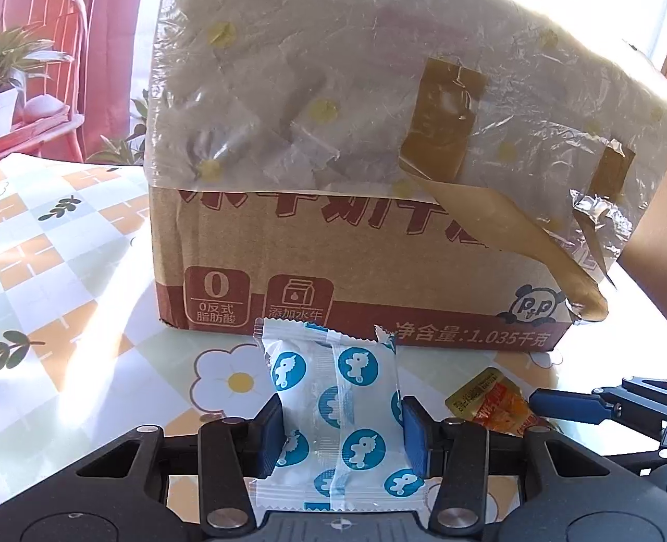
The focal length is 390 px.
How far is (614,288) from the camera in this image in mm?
404

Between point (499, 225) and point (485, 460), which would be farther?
point (499, 225)

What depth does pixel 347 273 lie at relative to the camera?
0.202m

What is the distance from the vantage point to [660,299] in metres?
0.476

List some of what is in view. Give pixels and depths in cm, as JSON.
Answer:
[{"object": "patterned tablecloth", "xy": [37, 282], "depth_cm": 22.1}, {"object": "taped cardboard box", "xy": [349, 251], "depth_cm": 19.3}]

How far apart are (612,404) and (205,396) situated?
0.240 m

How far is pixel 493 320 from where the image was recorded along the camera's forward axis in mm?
238

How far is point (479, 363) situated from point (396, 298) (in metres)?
0.087

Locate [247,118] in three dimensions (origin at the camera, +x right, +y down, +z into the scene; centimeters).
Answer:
(-3.4, -6.2, 14.6)

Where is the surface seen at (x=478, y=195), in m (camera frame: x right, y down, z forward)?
(0.056, -0.030, 0.143)

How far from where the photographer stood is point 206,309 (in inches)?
8.18

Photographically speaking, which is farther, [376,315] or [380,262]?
[376,315]

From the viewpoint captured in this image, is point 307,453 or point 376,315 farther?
point 376,315

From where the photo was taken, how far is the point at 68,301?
216mm

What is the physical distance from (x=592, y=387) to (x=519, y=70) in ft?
0.813

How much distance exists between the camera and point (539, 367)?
261 millimetres

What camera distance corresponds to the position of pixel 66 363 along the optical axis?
181 millimetres

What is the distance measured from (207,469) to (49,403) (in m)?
0.155
